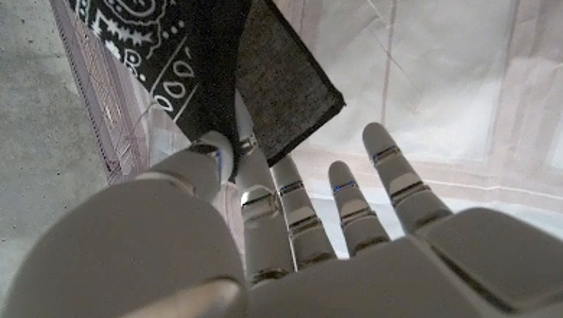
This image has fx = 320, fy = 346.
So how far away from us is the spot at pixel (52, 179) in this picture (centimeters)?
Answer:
Approx. 73.9 centimeters
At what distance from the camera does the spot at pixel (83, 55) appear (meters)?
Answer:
Approx. 0.609 meters
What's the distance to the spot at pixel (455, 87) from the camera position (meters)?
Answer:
Approx. 0.247 meters
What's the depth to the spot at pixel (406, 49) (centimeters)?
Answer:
Approx. 26.4 centimeters
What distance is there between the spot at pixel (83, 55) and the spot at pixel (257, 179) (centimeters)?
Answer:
Approx. 63.2 centimeters
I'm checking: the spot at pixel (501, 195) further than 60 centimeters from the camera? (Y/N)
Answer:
N
